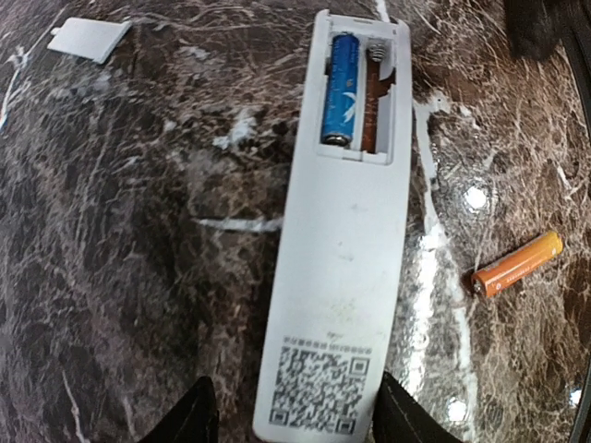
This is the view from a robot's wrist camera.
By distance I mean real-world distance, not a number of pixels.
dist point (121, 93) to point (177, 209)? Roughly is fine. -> 66 millimetres
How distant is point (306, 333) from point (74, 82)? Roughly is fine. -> 162 millimetres
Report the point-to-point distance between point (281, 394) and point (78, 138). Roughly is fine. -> 137 millimetres
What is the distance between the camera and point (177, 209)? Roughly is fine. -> 113 millimetres
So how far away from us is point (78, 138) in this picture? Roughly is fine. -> 123 millimetres
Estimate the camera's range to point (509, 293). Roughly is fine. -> 100 millimetres
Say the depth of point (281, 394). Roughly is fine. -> 82 millimetres
